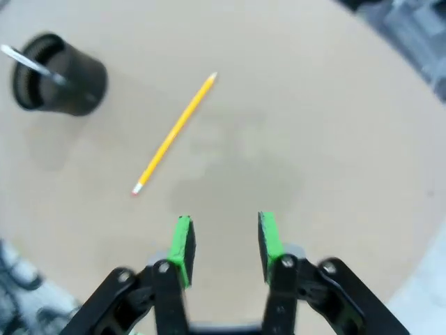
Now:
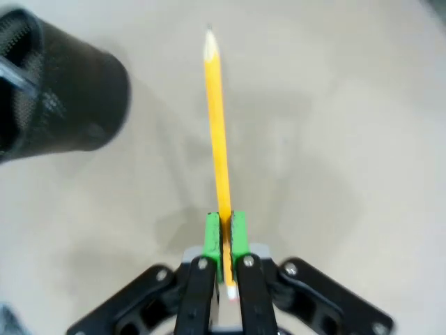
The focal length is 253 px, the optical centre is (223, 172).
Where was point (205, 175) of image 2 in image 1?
[156, 105]
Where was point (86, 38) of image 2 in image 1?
hidden
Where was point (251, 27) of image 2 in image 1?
[163, 19]
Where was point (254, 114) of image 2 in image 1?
[175, 63]
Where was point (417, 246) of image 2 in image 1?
[321, 117]
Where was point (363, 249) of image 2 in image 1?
[274, 125]
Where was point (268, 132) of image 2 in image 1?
[185, 70]
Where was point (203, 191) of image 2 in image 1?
[158, 114]
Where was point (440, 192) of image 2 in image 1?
[325, 76]
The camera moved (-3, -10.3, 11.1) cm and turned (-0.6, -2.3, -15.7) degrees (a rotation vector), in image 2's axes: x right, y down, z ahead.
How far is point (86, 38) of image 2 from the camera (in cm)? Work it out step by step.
Same point in image 1: hidden, so can't triangulate
Depth ≈ 16.5 cm
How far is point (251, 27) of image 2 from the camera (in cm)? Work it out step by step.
Same point in image 1: (163, 19)
Lens distortion: too large to triangulate
Depth ≈ 15.9 cm
